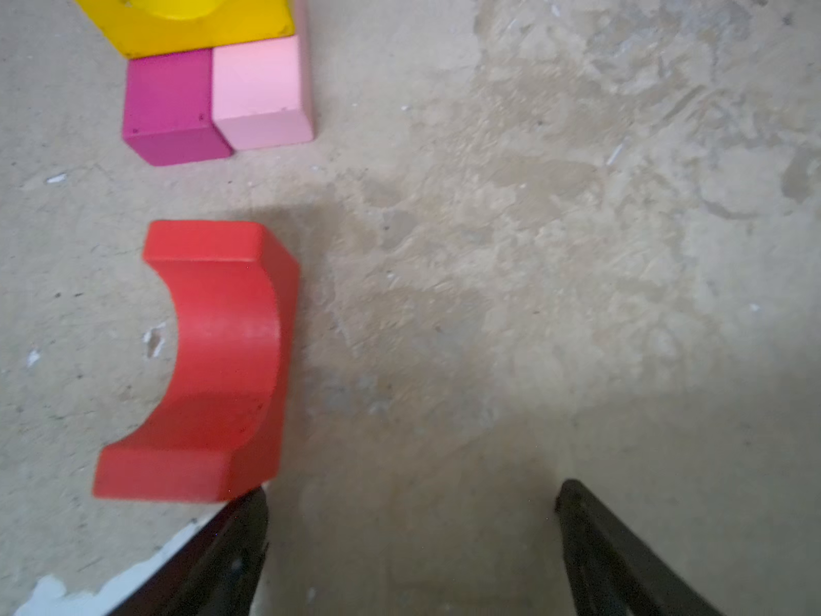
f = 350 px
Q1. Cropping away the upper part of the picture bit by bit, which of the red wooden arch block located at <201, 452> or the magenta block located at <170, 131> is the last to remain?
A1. The red wooden arch block.

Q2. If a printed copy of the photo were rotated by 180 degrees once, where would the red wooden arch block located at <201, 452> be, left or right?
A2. Right.

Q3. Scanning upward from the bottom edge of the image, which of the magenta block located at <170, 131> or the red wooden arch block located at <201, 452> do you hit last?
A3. The magenta block.

